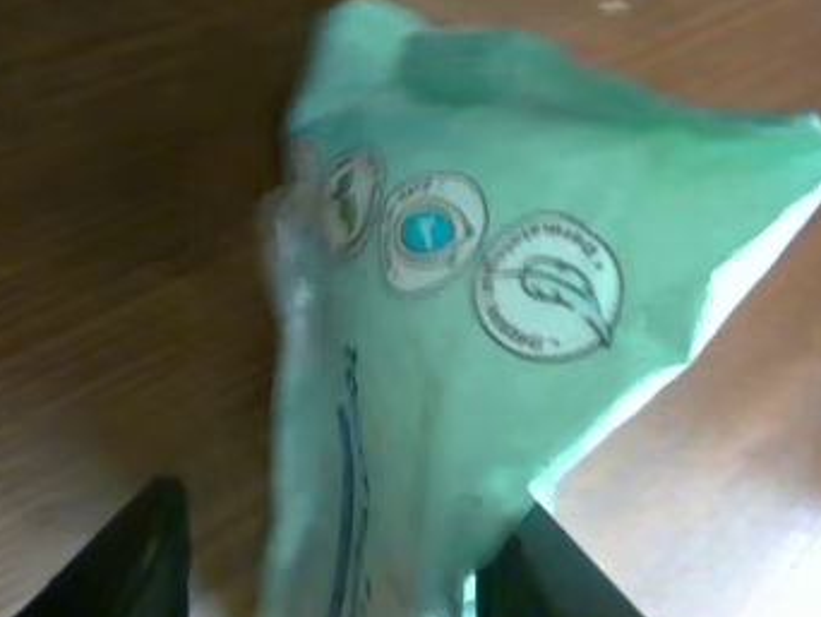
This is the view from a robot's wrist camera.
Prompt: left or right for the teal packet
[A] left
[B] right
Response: B

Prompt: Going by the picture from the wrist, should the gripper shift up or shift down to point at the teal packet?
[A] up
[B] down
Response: A

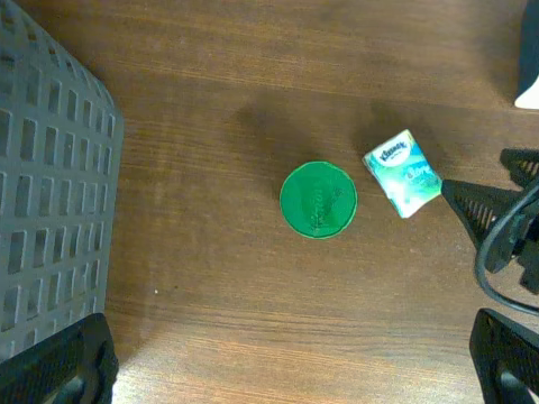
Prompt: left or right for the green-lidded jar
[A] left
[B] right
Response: B

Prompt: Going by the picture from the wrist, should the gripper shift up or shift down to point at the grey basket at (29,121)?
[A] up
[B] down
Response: A

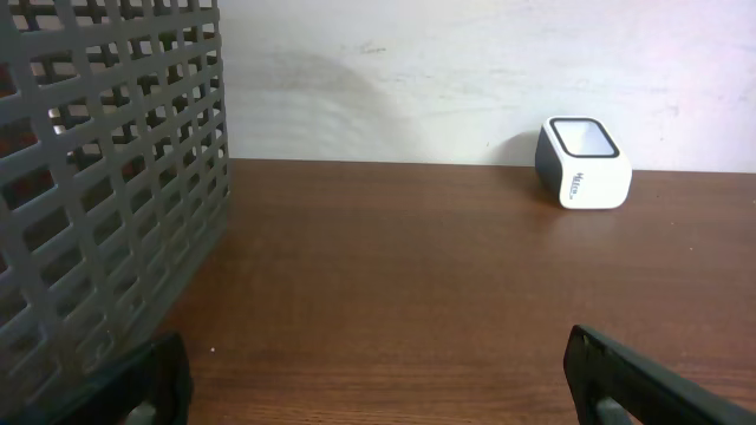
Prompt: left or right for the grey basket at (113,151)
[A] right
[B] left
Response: B

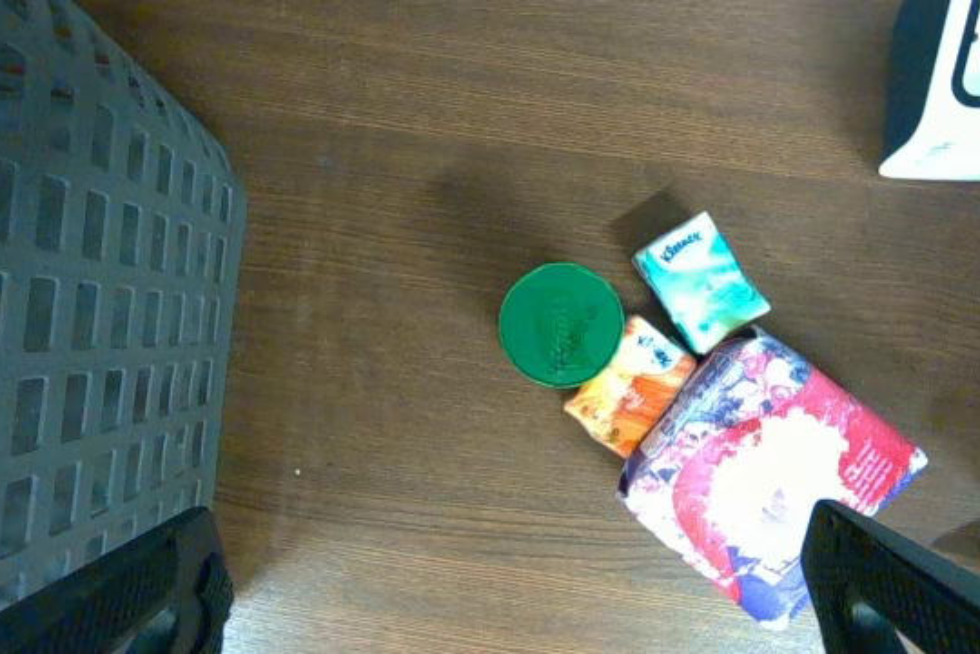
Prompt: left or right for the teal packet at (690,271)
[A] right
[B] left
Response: A

